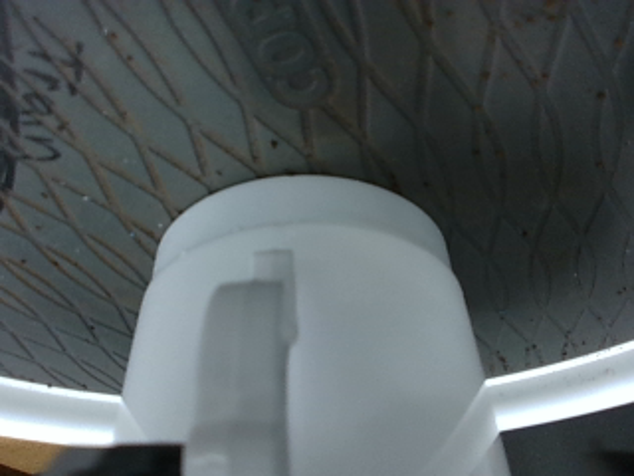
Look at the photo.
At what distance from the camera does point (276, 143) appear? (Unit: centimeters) 11 cm
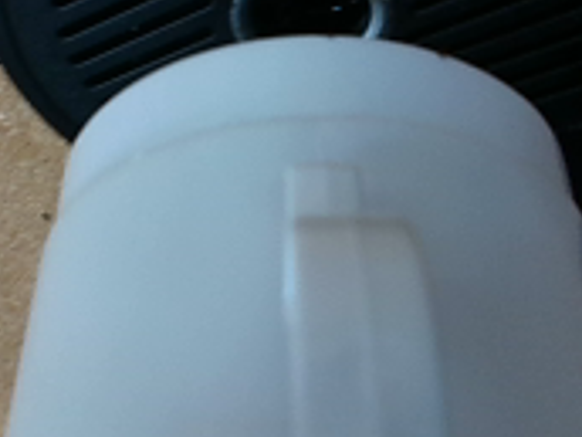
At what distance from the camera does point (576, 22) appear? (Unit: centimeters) 18 cm
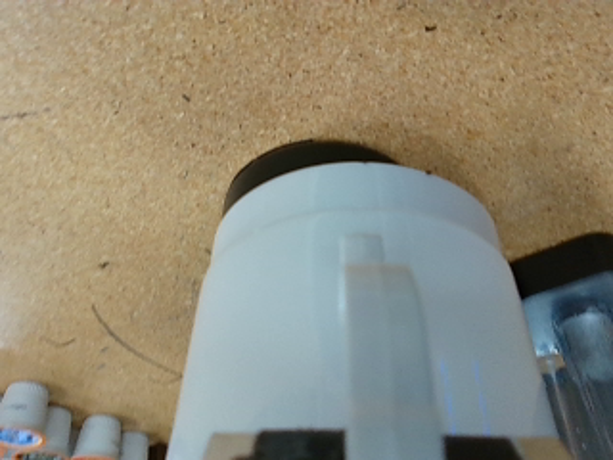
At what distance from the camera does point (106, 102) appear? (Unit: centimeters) 29 cm
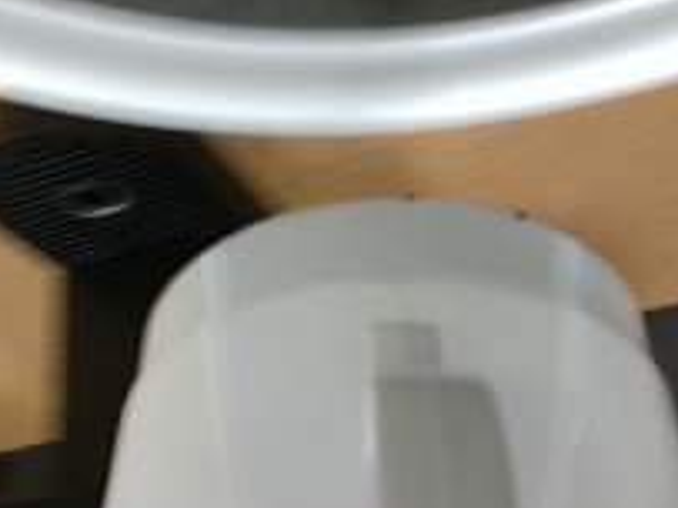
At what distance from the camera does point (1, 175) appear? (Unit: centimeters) 48 cm
